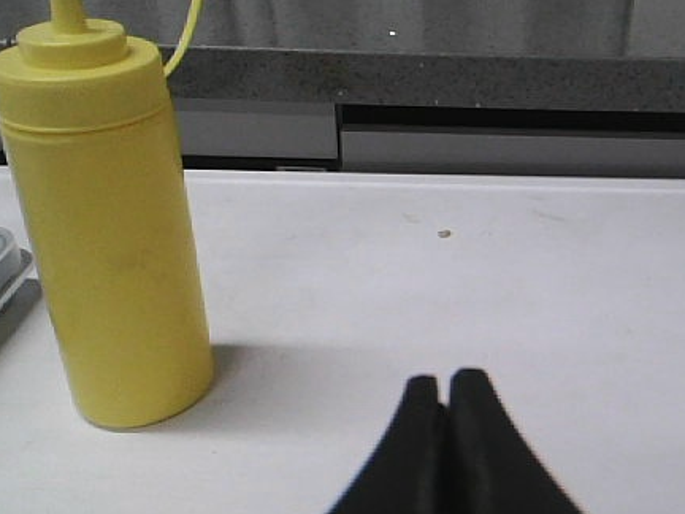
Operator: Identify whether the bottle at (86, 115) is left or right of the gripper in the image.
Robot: left
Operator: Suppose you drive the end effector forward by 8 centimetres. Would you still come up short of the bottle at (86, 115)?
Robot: yes
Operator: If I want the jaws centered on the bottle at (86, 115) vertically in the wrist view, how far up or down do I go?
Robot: 0.7 centimetres up
